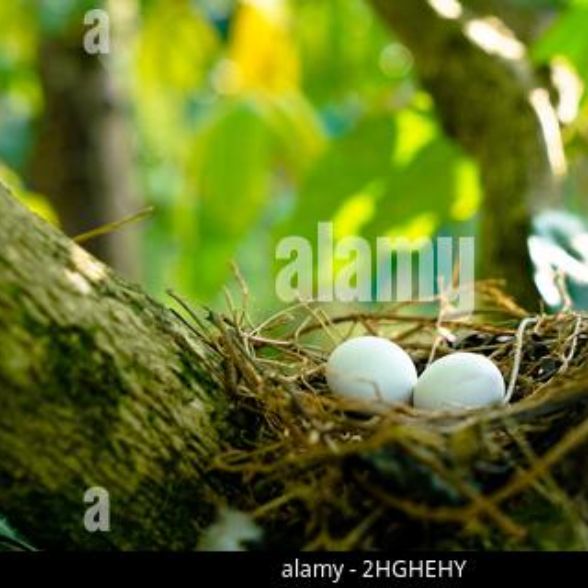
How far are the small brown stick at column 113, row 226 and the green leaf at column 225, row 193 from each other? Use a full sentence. The small brown stick at column 113, row 226 and the green leaf at column 225, row 193 are 0.523 m apart.
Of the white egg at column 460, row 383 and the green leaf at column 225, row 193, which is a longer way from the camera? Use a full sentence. In this photo, of the white egg at column 460, row 383 and the green leaf at column 225, row 193, the more distant one is the green leaf.
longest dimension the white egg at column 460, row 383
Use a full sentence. Tip to tip, the white egg at column 460, row 383 measures about 0.028 m.
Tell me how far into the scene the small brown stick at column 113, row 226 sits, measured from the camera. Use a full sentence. The distance between the lens and the small brown stick at column 113, row 226 is 0.574 m.
